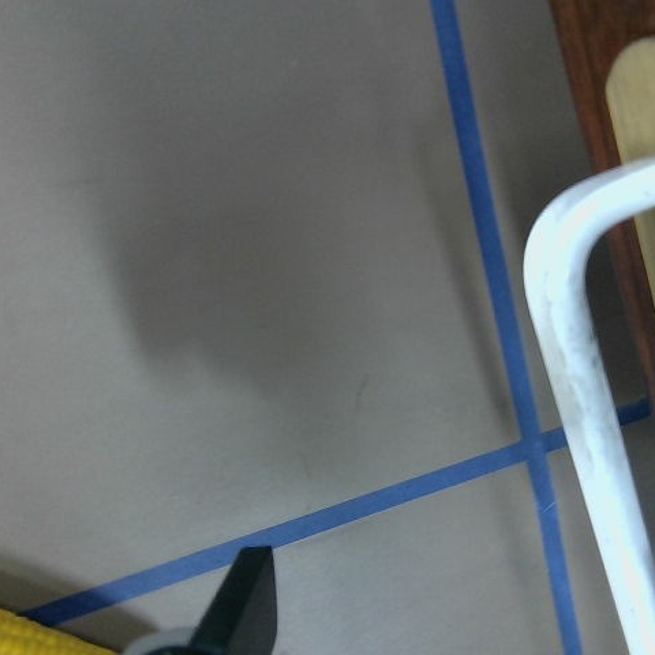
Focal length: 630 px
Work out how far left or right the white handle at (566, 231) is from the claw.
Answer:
right 0.021 metres
